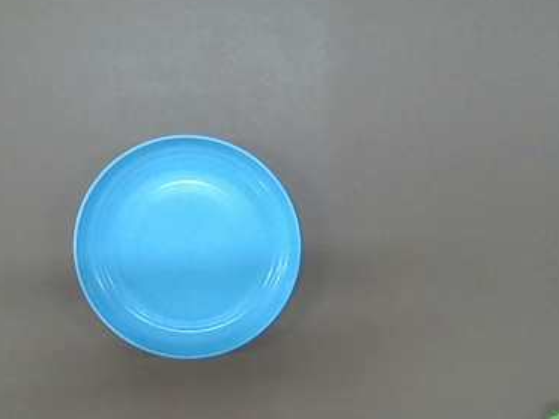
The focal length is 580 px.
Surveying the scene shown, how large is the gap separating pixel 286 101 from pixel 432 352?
0.887ft

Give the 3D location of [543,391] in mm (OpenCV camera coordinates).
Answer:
(252, 175, 577)

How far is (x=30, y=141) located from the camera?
495 mm

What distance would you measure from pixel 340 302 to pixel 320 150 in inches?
5.52

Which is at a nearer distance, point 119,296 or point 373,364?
point 119,296

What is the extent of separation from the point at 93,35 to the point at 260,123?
16.2 centimetres

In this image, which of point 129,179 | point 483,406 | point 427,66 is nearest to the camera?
point 129,179

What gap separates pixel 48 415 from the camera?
1.707ft

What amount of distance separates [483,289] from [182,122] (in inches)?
12.41

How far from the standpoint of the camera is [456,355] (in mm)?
563

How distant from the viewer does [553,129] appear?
550mm

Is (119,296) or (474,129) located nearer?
(119,296)

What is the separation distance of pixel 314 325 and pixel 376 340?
6.0 centimetres

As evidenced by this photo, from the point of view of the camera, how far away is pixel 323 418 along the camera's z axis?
0.553 meters

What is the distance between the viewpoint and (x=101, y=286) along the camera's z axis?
49.8 cm

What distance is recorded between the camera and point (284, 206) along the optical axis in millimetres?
506

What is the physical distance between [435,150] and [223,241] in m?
0.205

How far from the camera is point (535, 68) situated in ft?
1.779

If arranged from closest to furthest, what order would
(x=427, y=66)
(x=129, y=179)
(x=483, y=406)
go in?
(x=129, y=179), (x=427, y=66), (x=483, y=406)

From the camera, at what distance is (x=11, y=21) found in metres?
0.483

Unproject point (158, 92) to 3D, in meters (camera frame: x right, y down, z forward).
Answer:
(-0.106, -0.101, 0.505)

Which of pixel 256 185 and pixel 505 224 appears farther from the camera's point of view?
pixel 505 224

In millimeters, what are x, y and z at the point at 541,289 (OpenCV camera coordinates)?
(242, 75, 565)
